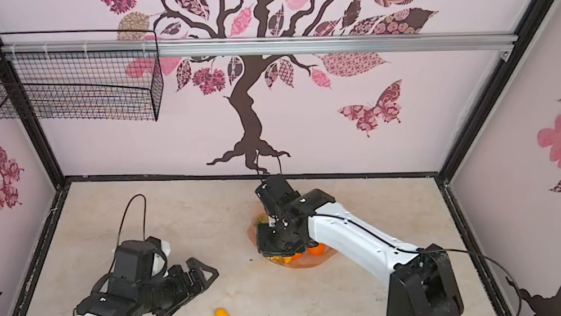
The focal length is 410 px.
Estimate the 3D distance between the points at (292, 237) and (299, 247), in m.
0.032
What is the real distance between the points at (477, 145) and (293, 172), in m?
0.519
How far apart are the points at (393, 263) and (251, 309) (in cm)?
47.0
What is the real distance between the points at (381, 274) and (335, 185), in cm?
66.2
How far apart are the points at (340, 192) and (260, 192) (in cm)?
46.5
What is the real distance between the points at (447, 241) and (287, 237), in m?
0.557
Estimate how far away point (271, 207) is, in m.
0.787
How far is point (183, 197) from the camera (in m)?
1.200
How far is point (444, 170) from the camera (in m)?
1.243
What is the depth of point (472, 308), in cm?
96.2
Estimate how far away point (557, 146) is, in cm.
86.0
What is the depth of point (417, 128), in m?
1.179
